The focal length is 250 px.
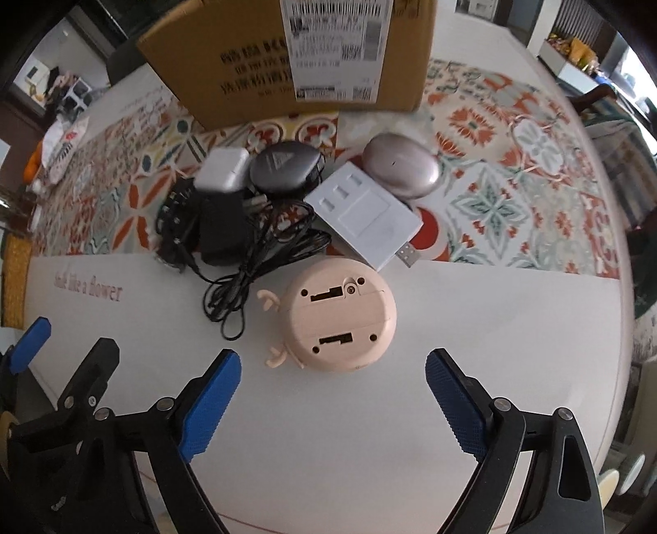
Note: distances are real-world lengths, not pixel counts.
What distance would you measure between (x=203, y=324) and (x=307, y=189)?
0.452 ft

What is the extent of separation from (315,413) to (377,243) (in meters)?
0.128

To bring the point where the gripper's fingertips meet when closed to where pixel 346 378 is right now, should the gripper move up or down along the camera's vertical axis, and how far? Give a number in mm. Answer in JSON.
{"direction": "down", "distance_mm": 31}

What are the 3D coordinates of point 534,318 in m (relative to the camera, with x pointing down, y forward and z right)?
(0.029, 0.156, 0.164)

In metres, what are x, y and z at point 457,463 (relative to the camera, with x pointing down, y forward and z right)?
(0.144, 0.145, 0.100)

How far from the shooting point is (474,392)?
2.87 inches

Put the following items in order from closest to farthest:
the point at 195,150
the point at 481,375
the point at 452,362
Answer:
1. the point at 452,362
2. the point at 481,375
3. the point at 195,150

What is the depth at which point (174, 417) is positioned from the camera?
61mm

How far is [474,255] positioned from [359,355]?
0.385 feet

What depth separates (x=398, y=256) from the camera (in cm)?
16.5

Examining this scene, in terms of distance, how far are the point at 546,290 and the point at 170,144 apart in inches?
17.10

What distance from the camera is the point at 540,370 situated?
0.148 metres

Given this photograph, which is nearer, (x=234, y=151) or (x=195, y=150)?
(x=234, y=151)

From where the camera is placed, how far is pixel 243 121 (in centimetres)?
22.0

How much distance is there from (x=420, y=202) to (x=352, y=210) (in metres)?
0.058

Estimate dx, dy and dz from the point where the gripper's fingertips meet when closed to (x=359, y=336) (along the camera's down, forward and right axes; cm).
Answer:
(-0.6, 1.1, 1.4)

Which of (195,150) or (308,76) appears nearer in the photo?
(308,76)

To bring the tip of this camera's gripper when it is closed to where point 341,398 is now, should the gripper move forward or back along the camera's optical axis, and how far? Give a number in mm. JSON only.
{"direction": "forward", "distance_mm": 38}

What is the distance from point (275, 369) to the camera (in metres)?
0.176

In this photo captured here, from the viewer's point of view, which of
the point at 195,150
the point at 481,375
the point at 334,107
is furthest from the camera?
the point at 195,150

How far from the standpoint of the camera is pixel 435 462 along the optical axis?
14.8 centimetres

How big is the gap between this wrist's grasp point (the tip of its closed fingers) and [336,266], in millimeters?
50

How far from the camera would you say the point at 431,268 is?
0.174 meters

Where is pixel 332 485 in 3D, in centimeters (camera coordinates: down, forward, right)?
(16.1, 15.4, 0.0)

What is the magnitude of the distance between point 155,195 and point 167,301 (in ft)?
0.419

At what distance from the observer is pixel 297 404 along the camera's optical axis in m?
0.170
